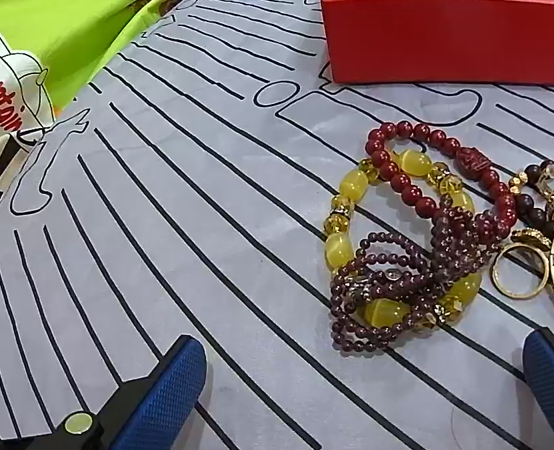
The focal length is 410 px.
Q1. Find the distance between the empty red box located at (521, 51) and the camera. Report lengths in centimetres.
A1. 16.1 centimetres

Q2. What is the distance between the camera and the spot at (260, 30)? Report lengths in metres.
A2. 0.280 metres

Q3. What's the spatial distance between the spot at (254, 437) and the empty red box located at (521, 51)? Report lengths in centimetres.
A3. 20.0 centimetres

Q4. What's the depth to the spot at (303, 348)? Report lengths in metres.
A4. 0.125 metres

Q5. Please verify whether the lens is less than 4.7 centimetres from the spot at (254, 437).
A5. Nope

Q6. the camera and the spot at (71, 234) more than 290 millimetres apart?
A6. Nope

